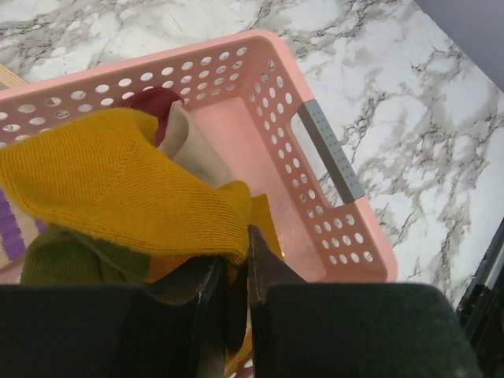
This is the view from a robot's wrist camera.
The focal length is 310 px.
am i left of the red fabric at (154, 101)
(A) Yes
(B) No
B
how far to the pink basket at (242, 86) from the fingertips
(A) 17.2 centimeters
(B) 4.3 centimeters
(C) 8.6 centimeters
A
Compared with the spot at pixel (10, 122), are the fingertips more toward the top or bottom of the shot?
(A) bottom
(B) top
A
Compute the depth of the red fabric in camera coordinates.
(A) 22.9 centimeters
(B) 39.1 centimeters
A
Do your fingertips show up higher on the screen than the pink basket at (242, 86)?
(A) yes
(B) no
B
